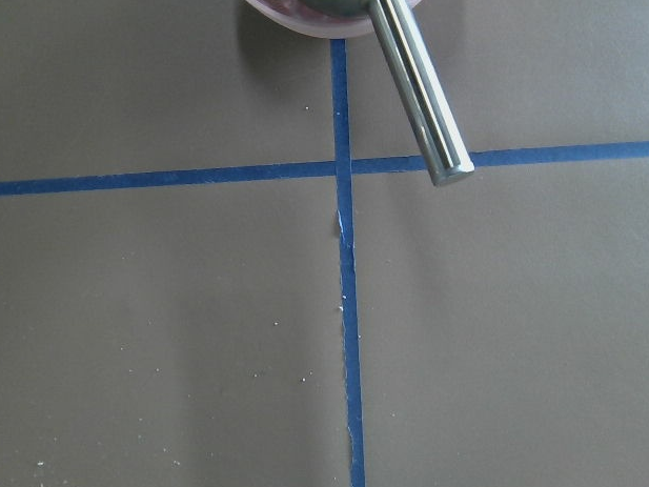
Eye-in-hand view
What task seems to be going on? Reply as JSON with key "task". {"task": "using or moving a metal-handled tool at a pink dish"}
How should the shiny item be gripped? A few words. firmly, around its smooth round handle
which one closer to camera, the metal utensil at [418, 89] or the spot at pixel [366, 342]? metal utensil at [418, 89]
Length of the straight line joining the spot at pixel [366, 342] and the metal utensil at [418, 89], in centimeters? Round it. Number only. 18
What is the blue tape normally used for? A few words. marking or masking surfaces
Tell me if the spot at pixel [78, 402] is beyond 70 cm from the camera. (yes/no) no
